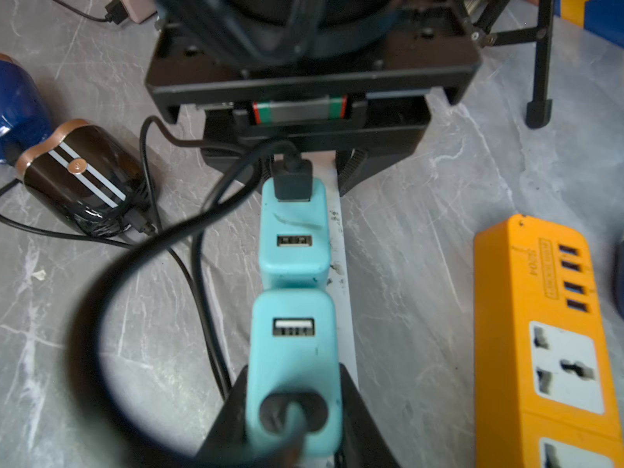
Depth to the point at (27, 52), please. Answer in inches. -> 8.2 inches
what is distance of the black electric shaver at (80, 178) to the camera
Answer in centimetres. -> 14.2 centimetres
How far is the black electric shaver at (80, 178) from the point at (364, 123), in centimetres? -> 16.0 centimetres
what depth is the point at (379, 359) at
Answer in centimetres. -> 16.1 centimetres
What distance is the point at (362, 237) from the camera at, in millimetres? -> 187 millimetres
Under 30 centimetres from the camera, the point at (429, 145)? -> yes
